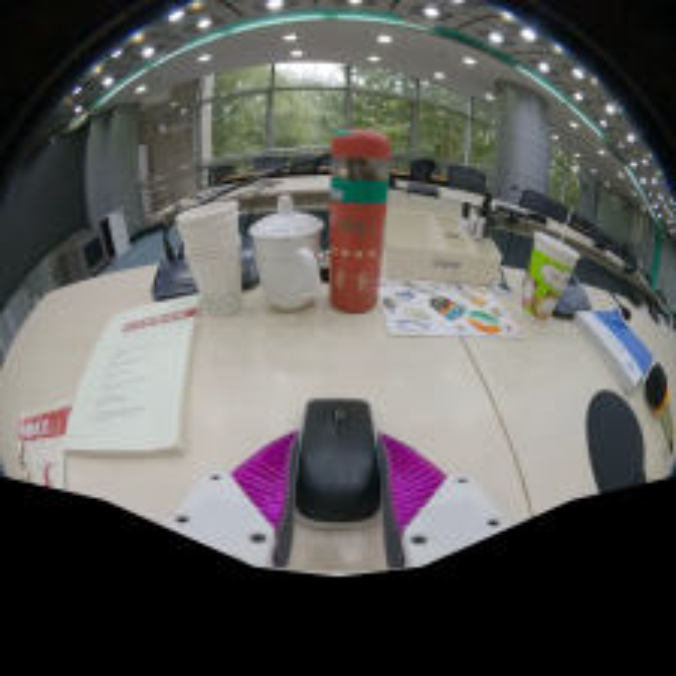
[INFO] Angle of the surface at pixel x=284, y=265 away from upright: 5 deg
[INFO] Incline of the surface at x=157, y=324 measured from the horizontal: 1 deg
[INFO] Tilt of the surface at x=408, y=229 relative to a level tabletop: 39 deg
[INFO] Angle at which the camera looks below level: 40 deg
